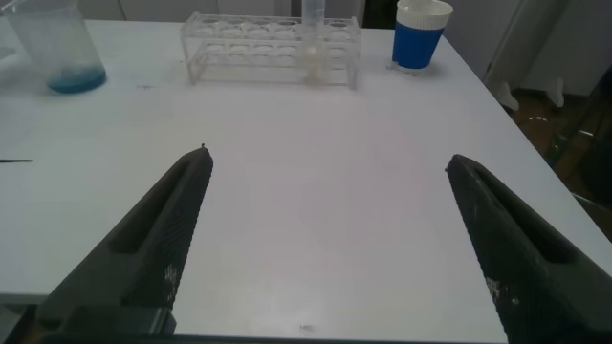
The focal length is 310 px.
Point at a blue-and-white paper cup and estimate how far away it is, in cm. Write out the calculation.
Location: (424, 14)
Edge pixels: (395, 33), (440, 37)
Span in the image = √((440 - 395)² + (37 - 33)²) = 45 px
True span ≈ 6.6 cm
Distance = focal length · true span / span in the image = 310 · 6.6 / 45 = 45.5 cm
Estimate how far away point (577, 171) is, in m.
1.282
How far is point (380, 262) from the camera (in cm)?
24.9
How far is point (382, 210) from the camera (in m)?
0.286
